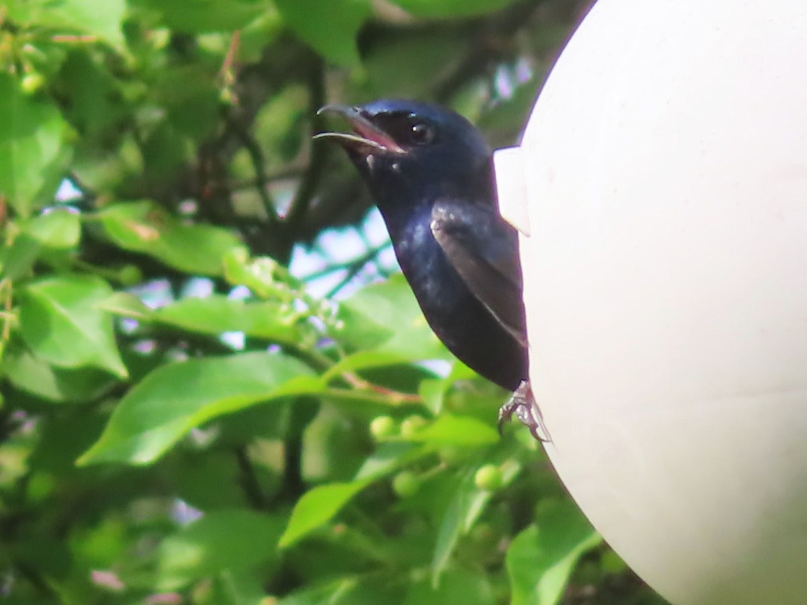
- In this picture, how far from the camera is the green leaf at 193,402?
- 51.7 centimeters
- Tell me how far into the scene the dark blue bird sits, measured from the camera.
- 51.1 centimeters
